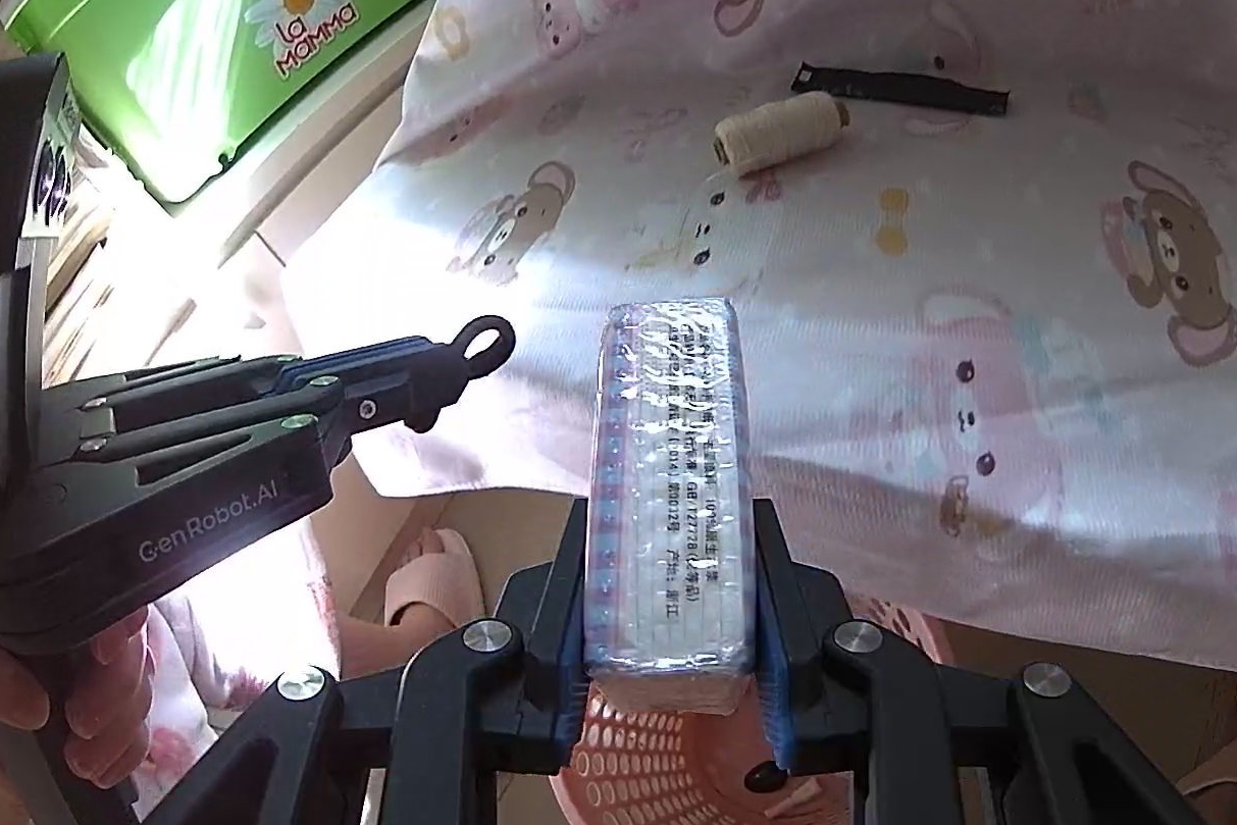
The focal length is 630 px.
(1) where is the strip seen at <904, 89> relative to the pink checked tissue pack seen at <674, 474> in camera left/right, up/down, forward/back terms? Measure in cm. A rough figure will do.
Solution: right by 10 centimetres, then up by 14 centimetres, then forward by 15 centimetres
(2) Based on the image, is the pink checked tissue pack seen at <674, 474> less than 4 centimetres across?
Solution: yep
(3) Toward the spool seen at <778, 133>, how far does the pink checked tissue pack seen at <674, 474> need to go in each camera direction: left/right, up/down, forward/back? Measure in cm. A rough figure will do.
Solution: right by 4 centimetres, then up by 11 centimetres, then forward by 13 centimetres
